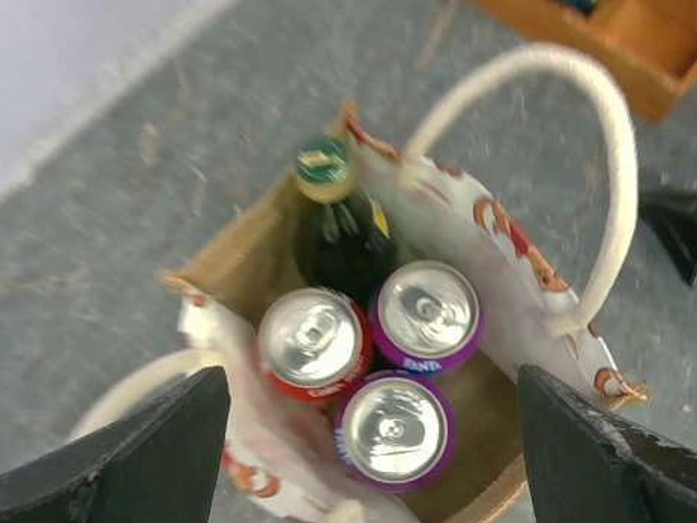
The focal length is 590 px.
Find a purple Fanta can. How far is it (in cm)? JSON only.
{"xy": [427, 314], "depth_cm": 31.9}
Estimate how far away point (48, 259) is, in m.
0.452
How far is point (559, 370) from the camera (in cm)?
31.8
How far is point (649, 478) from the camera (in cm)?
7.8
